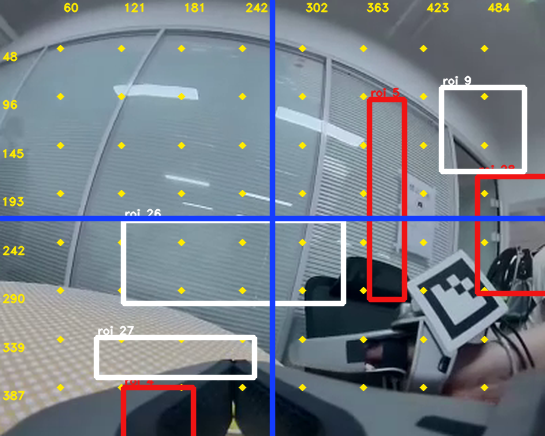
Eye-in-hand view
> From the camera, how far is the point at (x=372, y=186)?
approximately 45.3 in
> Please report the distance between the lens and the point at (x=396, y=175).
approximately 48.2 in
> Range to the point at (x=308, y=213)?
approximately 39.7 in
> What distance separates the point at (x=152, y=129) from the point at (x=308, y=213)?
approximately 34.2 in
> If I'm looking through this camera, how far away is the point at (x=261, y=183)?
approximately 38.6 in
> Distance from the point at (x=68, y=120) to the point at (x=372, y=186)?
approximately 68.2 in
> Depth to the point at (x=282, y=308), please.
approximately 34.6 in
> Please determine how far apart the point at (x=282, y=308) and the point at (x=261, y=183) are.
approximately 22.8 in
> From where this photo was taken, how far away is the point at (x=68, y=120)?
approximately 31.4 in
